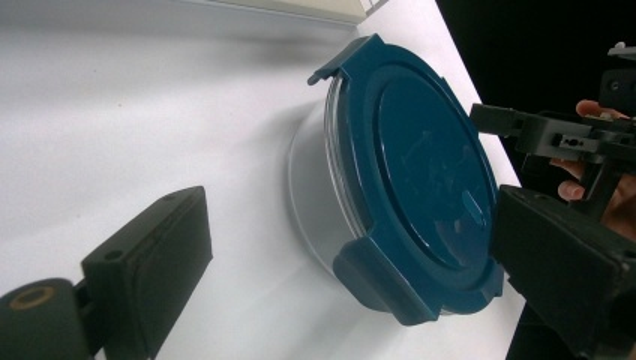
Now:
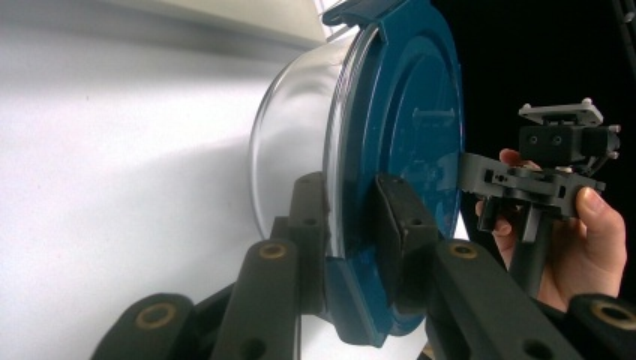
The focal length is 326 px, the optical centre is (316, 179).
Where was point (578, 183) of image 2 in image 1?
out of view
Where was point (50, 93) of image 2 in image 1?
[80, 109]
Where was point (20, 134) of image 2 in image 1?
[53, 160]
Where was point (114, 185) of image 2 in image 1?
hidden
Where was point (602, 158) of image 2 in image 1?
out of view
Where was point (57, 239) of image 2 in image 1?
hidden
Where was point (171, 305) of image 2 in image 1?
on the gripper
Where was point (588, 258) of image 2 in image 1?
out of view
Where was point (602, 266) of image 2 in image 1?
out of view
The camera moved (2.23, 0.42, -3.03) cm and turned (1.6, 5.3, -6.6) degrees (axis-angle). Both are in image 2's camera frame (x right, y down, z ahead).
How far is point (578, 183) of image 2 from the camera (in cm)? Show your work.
Match in image 1: out of view, so can't triangulate
Depth: about 21.9 cm
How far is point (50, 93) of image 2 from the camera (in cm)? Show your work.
Match in image 1: (80, 109)
Lens distortion: small
Corrected for the turn = (80, 109) rotated by (-1.6, -5.3, 6.6) degrees = (43, 83)
Shift in y = 83 - 93 = -10 px
Pixels from centre = 83 - 179 = -96 px
Depth = (focal length * move down - pixels from centre * move ahead) / shift = (326 * 0.42 - (-96) * (-3.03)) / (-10) = (136.92 - 290.88) / (-10) = -153.96 / (-10) = 15.4 cm
